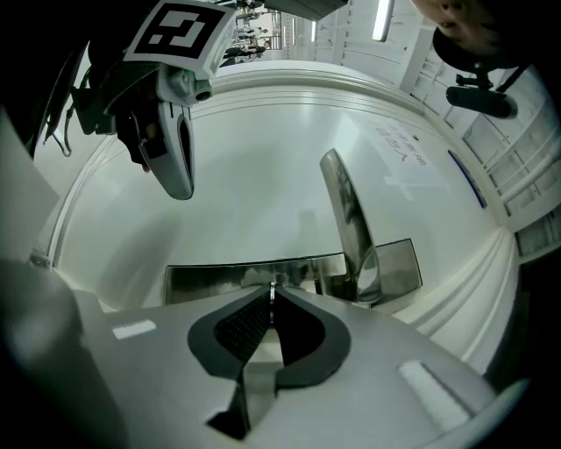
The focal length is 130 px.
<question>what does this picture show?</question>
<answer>a fisheye view from a gripper over a white surface with shiny metal pieces on it, and another gripper with a black and white marker at the upper left.</answer>
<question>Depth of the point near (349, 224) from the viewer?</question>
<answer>9.5 centimeters</answer>
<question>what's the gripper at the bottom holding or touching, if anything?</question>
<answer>it looks to be at a shiny metal strip</answer>
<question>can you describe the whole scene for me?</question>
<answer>a gripper with dark fingertips reaches toward shiny metal pieces on a white surface, where a sheet of paper with reddish writing also lies. a second gripper with a black and white square marker is at the upper left, and part of a person's face shows at the upper right. the background looks like a big indoor space with white structures and bright lights.</answer>
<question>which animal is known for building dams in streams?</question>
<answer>the beaver</answer>
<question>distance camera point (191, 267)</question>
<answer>13.9 centimeters</answer>
